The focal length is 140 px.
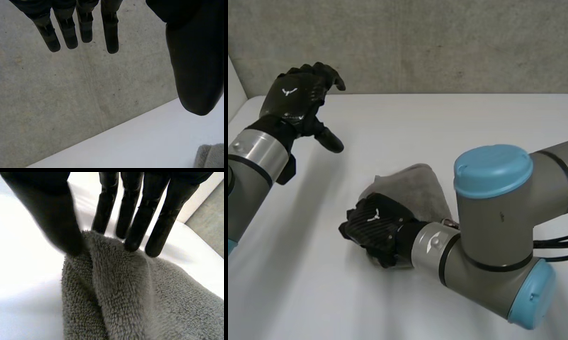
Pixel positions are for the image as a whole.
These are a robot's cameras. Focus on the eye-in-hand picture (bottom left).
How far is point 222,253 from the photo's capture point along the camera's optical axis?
0.631 m

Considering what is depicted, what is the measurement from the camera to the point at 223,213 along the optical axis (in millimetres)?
658

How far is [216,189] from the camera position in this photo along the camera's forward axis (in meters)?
0.710

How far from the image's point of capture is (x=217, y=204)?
692 mm

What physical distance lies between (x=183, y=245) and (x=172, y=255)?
0.140 meters

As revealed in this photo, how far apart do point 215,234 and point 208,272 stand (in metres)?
0.316

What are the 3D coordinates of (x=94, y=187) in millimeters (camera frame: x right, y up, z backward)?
(-80, 342, -694)

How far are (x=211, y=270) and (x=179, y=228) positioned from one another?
282 mm

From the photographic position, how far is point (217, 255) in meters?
0.629

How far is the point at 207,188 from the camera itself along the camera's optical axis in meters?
0.698

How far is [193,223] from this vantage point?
31.16 inches

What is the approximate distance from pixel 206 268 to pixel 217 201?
0.428 m

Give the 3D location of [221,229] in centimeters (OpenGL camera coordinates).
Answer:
(52.8, 12.1, -65.4)

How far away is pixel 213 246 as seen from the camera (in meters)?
0.670
